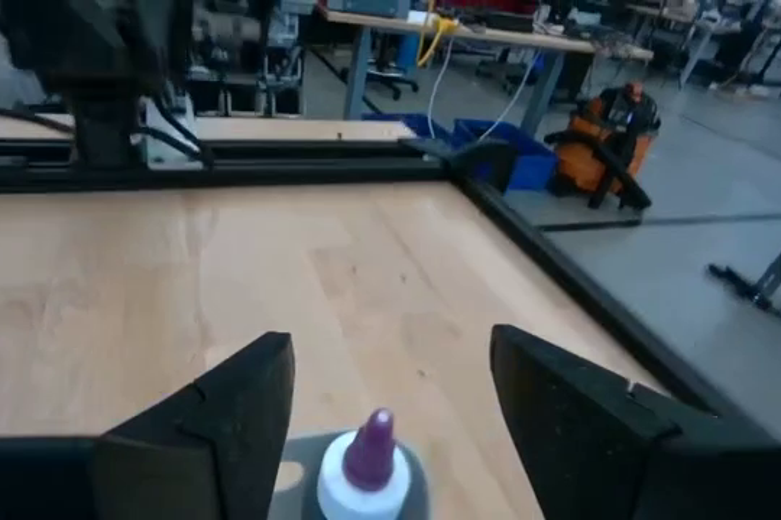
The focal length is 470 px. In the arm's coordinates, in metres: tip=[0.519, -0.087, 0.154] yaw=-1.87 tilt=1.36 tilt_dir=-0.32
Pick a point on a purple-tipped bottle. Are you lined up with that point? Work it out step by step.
Purple-tipped bottle: pixel (370, 465)
Spot straight below the gripper: (368, 448)
Offset right in the image ~ 0.002 m
Offset up in the image ~ -0.002 m
Image right, in the arm's axes = (cos(yaw), sin(yaw)) = (cos(-1.87), sin(-1.87)) = (-0.295, -0.956)
Image up, in the arm's axes = (-sin(yaw), cos(yaw)) = (0.956, -0.295)
Move = offset right * image right + offset up * image up = 0.002 * (-0.295, -0.956) + (-0.002) * (0.956, -0.295) = (-0.003, -0.001) m
Target = tip + move = (0.519, -0.087) + (-0.003, -0.001) = (0.516, -0.088) m
Distance to move = sqrt((-0.003)**2 + (-0.001)**2) = 0.003 m
Lined up (within 0.02 m)? 0.003 < 0.02, so yes
